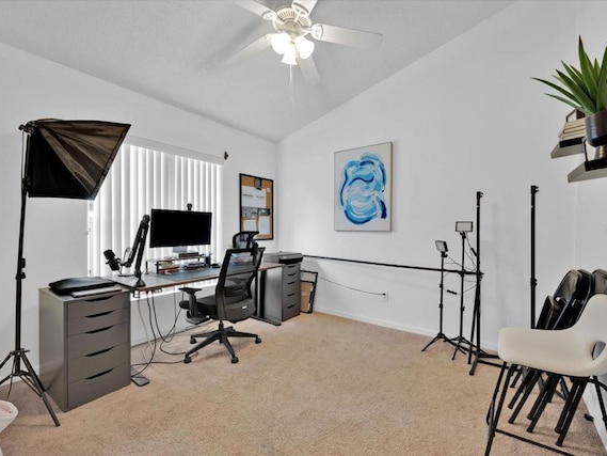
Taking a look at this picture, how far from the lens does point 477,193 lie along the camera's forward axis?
2.66 metres

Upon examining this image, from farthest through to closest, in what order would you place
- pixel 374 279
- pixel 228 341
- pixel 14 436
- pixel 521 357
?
pixel 374 279 > pixel 228 341 > pixel 14 436 > pixel 521 357

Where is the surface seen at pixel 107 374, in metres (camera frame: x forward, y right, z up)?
(2.24, -1.40, -1.05)

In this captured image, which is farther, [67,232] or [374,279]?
[374,279]

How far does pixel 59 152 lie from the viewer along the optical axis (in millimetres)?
2173

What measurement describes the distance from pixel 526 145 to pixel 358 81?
188 centimetres

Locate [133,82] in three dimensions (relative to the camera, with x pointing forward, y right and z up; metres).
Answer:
(2.92, -1.59, 1.37)

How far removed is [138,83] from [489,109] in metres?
3.38

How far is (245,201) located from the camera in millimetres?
4236

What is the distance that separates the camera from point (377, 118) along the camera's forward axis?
3.62 meters

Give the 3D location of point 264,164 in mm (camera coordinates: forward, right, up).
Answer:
(4519, -575, 936)

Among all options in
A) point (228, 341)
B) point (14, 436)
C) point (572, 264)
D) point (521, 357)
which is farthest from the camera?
point (228, 341)

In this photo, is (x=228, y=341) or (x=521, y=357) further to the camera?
(x=228, y=341)

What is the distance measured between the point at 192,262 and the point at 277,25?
7.67 ft

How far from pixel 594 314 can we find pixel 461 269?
1490 mm

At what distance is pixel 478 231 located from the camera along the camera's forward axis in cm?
264

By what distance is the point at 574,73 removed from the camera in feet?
4.84

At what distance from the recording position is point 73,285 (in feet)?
7.34

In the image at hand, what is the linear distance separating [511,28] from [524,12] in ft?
0.46

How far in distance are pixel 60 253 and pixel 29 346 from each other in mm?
757

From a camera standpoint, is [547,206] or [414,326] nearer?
[547,206]

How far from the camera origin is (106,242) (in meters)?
2.96

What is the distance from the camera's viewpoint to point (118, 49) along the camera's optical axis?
2.51 meters
